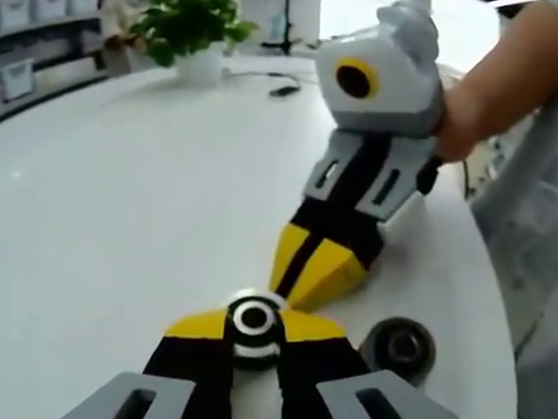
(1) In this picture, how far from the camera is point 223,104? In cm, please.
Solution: 50.3cm
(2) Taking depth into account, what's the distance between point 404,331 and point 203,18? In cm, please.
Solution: 74.9cm
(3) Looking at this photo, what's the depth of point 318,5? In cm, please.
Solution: 385.8cm
